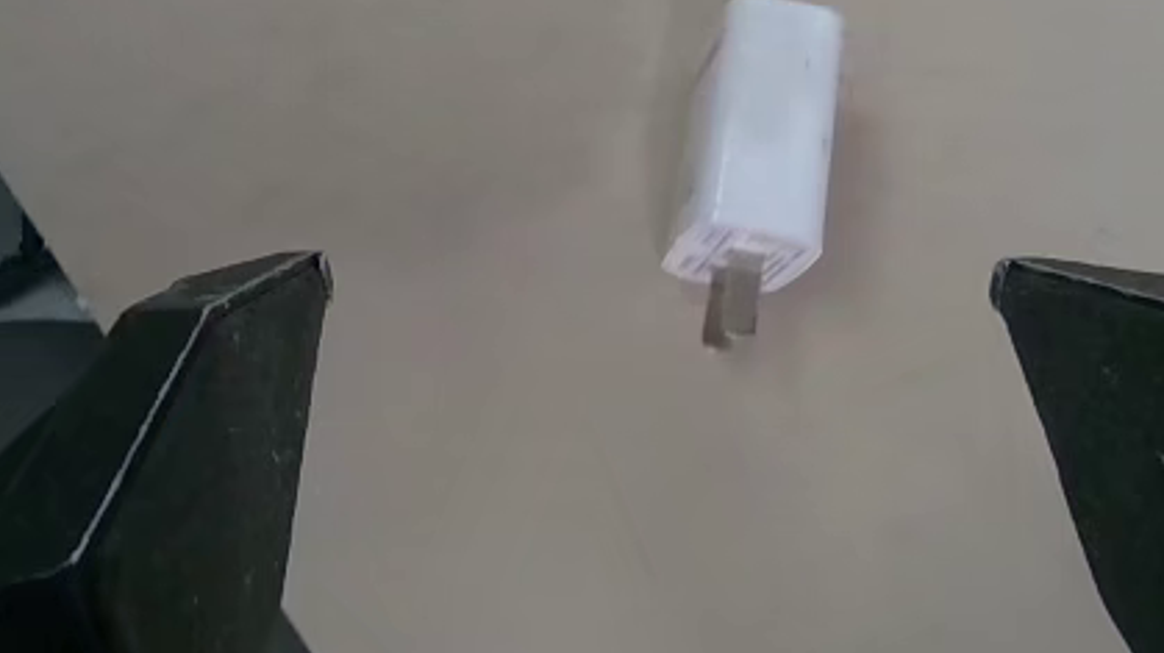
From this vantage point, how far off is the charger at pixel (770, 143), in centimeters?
18.9 cm

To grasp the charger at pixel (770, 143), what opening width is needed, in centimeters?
2.4 cm

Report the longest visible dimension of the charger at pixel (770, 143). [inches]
2.5 in

